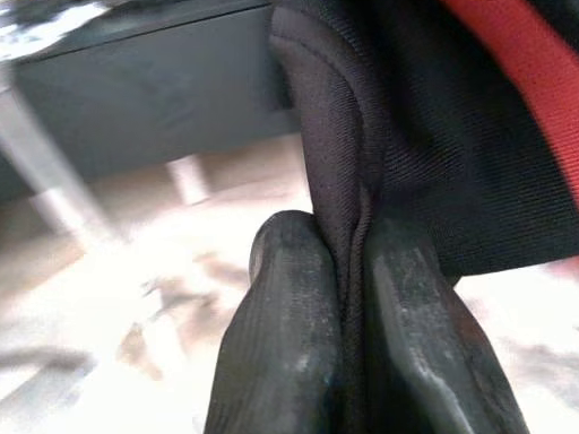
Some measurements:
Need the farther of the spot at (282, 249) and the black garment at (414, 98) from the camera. the black garment at (414, 98)
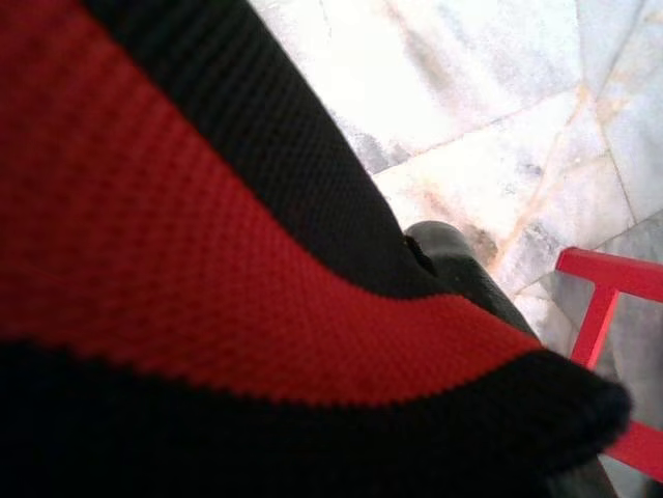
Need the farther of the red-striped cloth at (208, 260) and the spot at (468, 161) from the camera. the spot at (468, 161)
